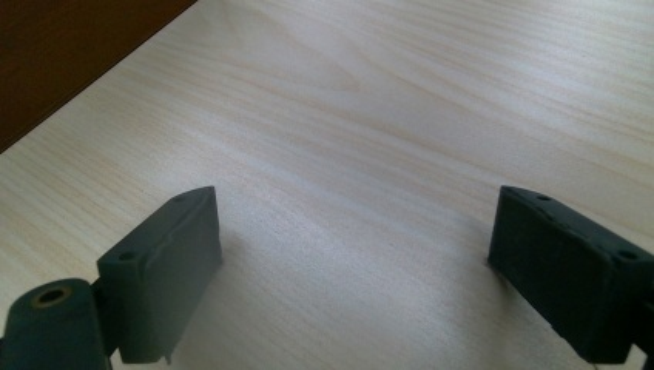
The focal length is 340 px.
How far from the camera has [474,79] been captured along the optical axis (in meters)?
0.14

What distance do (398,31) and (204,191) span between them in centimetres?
11.6

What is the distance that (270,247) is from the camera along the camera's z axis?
0.11 meters

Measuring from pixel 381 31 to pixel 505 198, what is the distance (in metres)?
0.10

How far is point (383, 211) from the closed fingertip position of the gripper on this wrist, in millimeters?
11

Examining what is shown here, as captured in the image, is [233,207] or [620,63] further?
[620,63]

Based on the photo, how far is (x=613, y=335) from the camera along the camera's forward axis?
0.06 m

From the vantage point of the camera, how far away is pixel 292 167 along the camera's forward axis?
0.12m

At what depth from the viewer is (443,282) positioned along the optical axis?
102mm

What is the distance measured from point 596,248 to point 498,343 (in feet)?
0.15

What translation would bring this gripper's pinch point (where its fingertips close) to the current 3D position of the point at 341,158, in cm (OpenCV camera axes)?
(-0.3, -1.6, 1.0)

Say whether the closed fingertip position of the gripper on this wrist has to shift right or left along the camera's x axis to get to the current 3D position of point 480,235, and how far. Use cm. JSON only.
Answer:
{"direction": "right", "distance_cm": 4.1}

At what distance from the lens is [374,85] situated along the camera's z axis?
0.452ft

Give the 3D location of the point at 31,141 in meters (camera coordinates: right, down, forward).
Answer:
(-0.111, -0.016, 0.126)

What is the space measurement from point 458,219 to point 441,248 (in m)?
0.01

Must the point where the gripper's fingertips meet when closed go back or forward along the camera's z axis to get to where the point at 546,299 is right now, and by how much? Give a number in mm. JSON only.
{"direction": "back", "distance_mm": 39}

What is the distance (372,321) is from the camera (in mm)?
97

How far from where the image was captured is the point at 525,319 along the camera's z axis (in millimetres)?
97

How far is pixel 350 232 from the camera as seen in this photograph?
0.11 meters

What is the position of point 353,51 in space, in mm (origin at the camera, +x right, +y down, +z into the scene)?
(12, -58, 147)

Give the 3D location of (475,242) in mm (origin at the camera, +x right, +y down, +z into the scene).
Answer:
(48, 19, 107)

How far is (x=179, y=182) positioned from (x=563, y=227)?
11.3 centimetres

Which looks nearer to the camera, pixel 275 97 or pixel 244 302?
pixel 244 302

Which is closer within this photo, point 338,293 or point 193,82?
point 338,293

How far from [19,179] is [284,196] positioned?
3.75 inches
